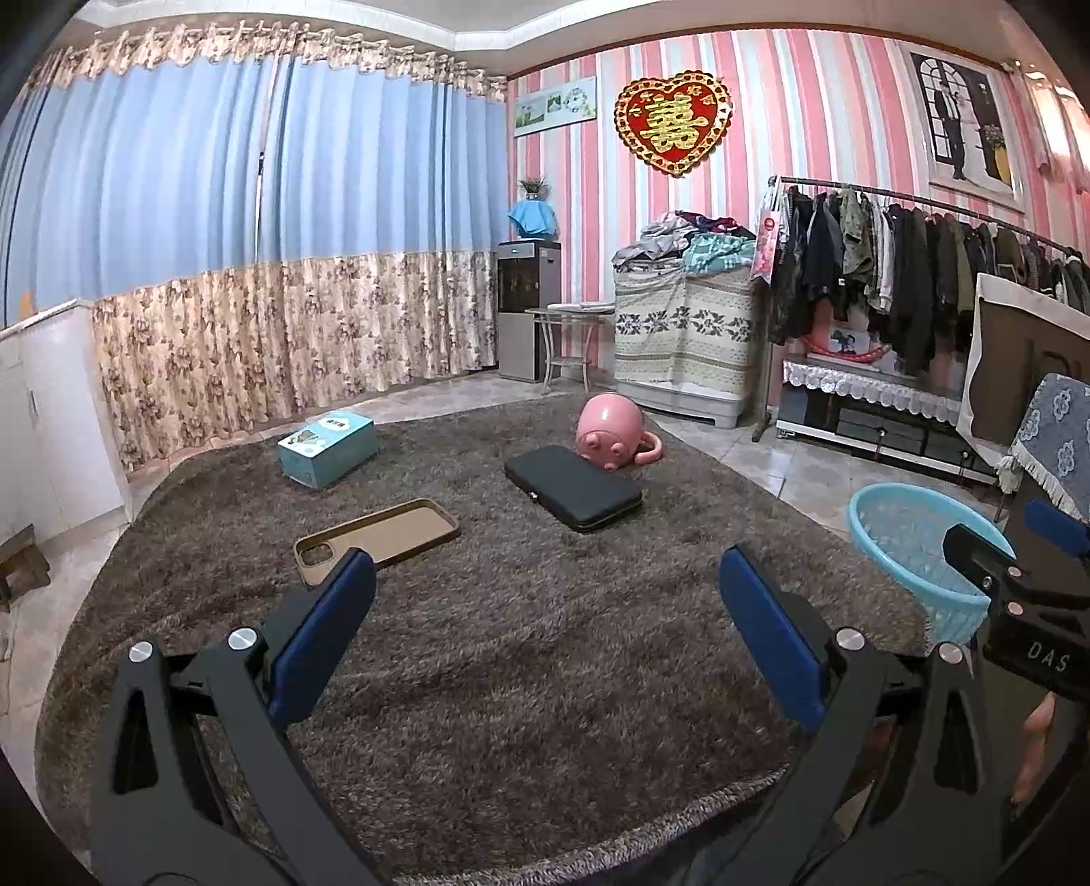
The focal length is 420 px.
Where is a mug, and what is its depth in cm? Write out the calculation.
Pixel: (614, 430)
Edges: (579, 415), (662, 457)
Size in the image = sqrt((662 - 579)**2 + (457 - 415)**2) = 93 px
Actual size ~ 11.1 cm
Distance = focal length * actual size / size in the image = 420 * 11.1 / 93 = 50.1 cm
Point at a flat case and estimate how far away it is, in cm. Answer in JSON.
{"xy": [573, 484], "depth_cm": 42.2}
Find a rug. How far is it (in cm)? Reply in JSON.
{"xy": [477, 682], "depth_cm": 21.1}
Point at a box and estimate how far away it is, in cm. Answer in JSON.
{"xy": [328, 447], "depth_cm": 43.2}
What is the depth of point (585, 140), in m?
2.501
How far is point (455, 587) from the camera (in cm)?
29.6
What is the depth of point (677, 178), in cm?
222.9
